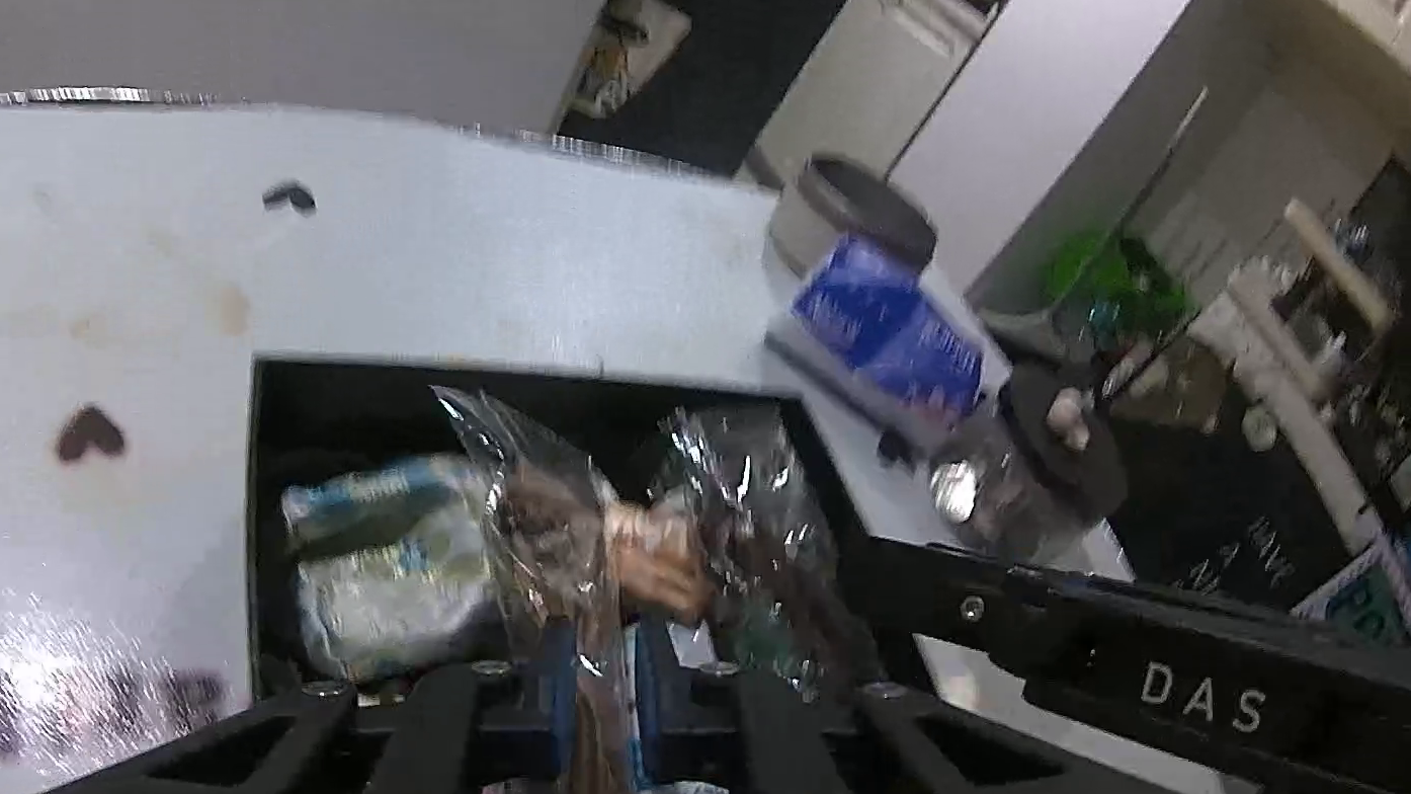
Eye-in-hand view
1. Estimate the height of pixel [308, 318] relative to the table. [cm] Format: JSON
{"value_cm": 0.0}
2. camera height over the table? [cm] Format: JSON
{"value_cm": 23.1}
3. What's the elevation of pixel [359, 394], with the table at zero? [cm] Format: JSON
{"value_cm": 5.7}
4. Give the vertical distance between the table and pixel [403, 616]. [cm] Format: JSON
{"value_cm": 4.9}
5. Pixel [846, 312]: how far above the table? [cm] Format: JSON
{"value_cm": 4.6}
